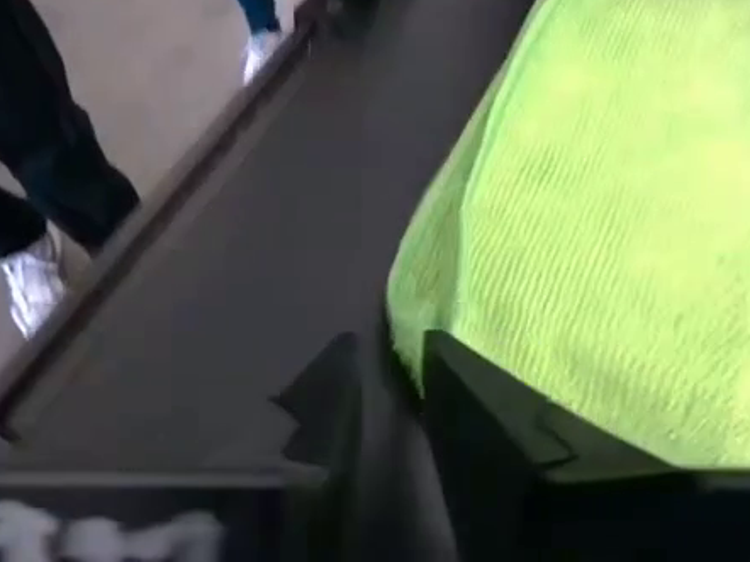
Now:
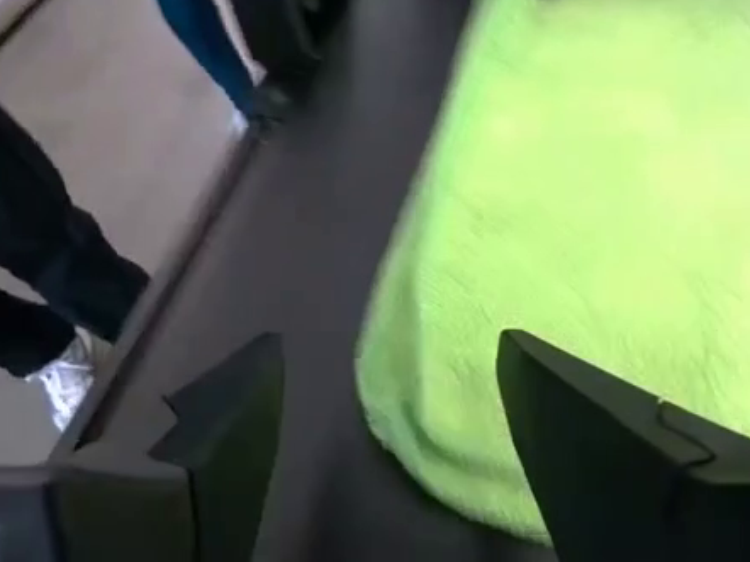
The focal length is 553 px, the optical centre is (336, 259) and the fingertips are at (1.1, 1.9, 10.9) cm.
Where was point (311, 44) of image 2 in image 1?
out of view
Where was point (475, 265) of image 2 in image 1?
[520, 215]
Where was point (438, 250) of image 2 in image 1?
[485, 192]
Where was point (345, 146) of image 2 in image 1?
[399, 68]
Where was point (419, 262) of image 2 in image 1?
[464, 201]
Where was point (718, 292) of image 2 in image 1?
[748, 281]
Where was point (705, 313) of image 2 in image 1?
[732, 296]
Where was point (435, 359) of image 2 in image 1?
[470, 294]
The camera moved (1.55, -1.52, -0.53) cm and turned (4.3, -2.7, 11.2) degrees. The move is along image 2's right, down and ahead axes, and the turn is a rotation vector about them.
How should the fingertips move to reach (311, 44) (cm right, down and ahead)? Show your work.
Same point in image 1: out of view, so can't triangulate
Depth by eye ~ 20.9 cm
Right of the camera = (x - centre x) * depth / focal length = (311 - 336) * 20.9 / 553 = -0.9 cm
Down from the camera = (y - centre y) * depth / focal length = (44 - 259) * 20.9 / 553 = -8.1 cm
Offset = (right, down, depth) - fingertips = (-0.9, -8.1, 20.9) - (1.1, 1.9, 10.9) = (-2.0, -10.0, 10.0) cm
Between the fingers? no
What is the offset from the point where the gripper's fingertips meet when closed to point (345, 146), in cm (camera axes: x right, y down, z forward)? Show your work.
Same point in image 1: (399, 68)
Lens distortion: small
With the camera's turn undone = (399, 68) rotated by (-4.3, 2.7, -11.2) degrees = (390, 101)
Shift in x = 390 - 345 = 45 px
Pixels from centre = 390 - 336 = 54 px
Depth = (focal length * move right - pixels from centre * move ahead) / shift = (553 * 1.55 - 54 * (-0.53)) / 45 = (857.15 - (-28.62)) / 45 = 885.77 / 45 = 19.7 cm
Right of the camera = (x - centre x) * depth / focal length = (345 - 336) * 19.7 / 553 = 0.3 cm
Down from the camera = (y - centre y) * depth / focal length = (146 - 259) * 19.7 / 553 = -4.0 cm
Offset = (right, down, depth) - fingertips = (0.3, -4.0, 19.7) - (1.1, 1.9, 10.9) = (-0.8, -5.9, 8.8) cm
Between the fingers? no
